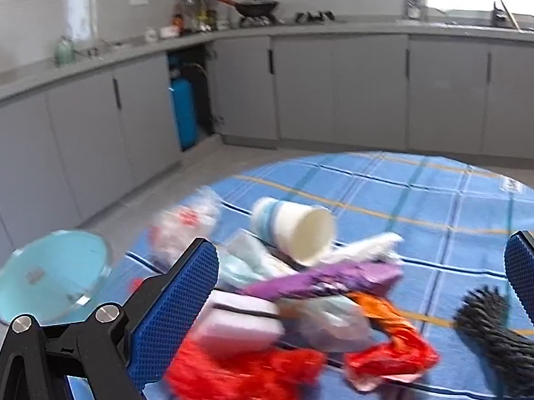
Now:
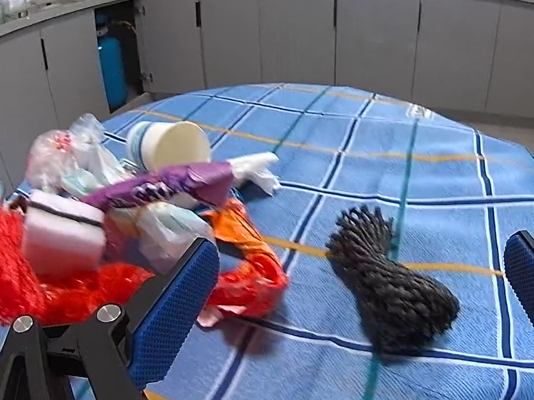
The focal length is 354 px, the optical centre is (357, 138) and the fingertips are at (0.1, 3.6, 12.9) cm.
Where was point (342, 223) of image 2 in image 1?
[468, 300]
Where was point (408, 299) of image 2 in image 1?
out of view
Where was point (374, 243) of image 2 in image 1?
[496, 317]
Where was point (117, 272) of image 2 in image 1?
[299, 356]
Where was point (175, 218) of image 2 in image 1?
[334, 303]
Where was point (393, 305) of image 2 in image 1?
[523, 368]
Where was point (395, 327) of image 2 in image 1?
[520, 383]
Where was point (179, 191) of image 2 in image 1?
[355, 290]
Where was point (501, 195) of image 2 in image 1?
out of view
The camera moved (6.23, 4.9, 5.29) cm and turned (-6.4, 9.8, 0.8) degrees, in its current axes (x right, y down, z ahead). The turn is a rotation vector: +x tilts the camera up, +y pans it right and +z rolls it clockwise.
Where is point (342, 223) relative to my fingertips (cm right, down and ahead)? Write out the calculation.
Same point in image 1: (468, 300)
Lens distortion: too large to triangulate
Depth by eye ≈ 25.2 cm
Right of the camera ≈ -1.1 cm
Down from the camera ≈ 6.2 cm
Offset = (right, down, depth) − fingertips = (-1.1, 6.2, 25.2) − (0.1, 3.6, 12.9) = (-1.2, 2.6, 12.3) cm
If I closed now, would that point be between the fingertips? no
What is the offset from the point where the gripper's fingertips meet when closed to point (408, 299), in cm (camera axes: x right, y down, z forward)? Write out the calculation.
Same point in image 1: out of view, so can't triangulate
Depth by eye ≈ 16.4 cm
Right of the camera ≈ 2.6 cm
Down from the camera ≈ 8.1 cm
Offset = (right, down, depth) − fingertips = (2.6, 8.1, 16.4) − (0.1, 3.6, 12.9) = (2.5, 4.5, 3.5) cm
If I closed now, would that point be between the fingertips? no
